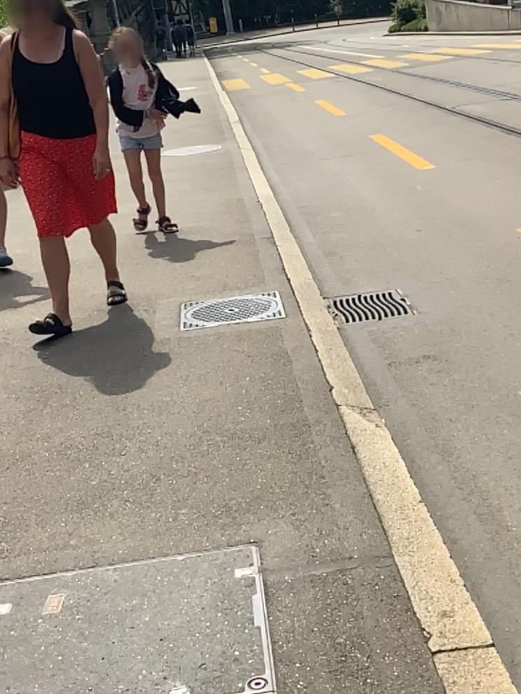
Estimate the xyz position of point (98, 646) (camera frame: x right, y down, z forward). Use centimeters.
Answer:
(-38, 72, 275)

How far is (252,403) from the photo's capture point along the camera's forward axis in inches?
166

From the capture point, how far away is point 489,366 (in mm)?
4473

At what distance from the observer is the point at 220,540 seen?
3.20m

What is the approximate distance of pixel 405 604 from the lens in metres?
2.76

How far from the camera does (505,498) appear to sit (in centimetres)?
341

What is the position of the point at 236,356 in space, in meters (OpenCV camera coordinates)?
(-0.10, 0.04, 4.78)

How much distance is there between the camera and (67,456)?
12.8ft

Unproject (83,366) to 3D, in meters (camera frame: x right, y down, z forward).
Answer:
(-0.75, 0.08, 4.83)

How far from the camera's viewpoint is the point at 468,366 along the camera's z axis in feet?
14.7

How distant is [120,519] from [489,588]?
1.12m

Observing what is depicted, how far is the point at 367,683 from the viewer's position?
2471 mm

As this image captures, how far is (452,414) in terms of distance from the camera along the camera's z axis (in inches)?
160
